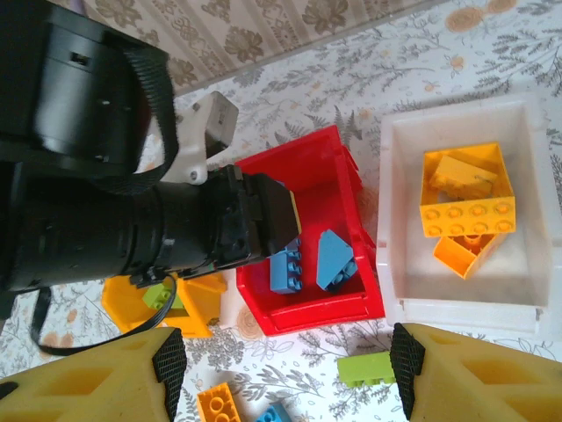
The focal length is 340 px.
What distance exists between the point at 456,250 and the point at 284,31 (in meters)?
0.426

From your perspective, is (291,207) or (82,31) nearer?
(82,31)

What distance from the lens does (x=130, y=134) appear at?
146mm

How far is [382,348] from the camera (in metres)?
0.311

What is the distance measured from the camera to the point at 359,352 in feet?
1.044

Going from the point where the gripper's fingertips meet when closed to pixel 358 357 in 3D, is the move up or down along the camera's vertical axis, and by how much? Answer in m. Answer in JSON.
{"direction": "down", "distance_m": 0.088}

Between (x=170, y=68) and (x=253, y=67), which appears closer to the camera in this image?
(x=253, y=67)

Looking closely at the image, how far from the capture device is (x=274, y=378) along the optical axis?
34.4 cm

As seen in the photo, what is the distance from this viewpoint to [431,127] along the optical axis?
0.998ft

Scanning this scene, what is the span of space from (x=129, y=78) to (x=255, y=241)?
11.1cm

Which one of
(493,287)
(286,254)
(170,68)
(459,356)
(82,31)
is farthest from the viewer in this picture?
(170,68)

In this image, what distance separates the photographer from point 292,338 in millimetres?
351

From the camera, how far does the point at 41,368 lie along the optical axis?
0.225ft

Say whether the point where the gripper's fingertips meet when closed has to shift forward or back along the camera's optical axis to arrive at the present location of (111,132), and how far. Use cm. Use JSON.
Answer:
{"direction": "forward", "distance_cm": 4.6}

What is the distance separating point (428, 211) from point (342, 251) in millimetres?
93

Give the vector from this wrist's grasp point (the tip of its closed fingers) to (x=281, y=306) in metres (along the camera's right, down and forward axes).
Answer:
(-0.003, 0.061, 0.254)

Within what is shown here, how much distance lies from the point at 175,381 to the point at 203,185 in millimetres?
155

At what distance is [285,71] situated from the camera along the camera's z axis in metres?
0.520

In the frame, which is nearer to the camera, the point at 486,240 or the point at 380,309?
the point at 486,240

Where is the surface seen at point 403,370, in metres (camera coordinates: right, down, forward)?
(0.030, 0.040, 0.086)

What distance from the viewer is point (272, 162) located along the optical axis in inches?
14.50

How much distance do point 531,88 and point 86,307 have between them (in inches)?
24.92

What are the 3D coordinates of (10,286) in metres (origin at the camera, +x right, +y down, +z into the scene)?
(-0.115, 0.032, 0.142)

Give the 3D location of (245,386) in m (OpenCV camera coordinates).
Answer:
(-0.040, 0.182, 0.354)

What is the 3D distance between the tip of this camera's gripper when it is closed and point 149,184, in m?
0.112

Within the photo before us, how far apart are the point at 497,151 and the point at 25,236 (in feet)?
1.111

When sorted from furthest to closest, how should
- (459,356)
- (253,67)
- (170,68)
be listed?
(170,68) → (253,67) → (459,356)
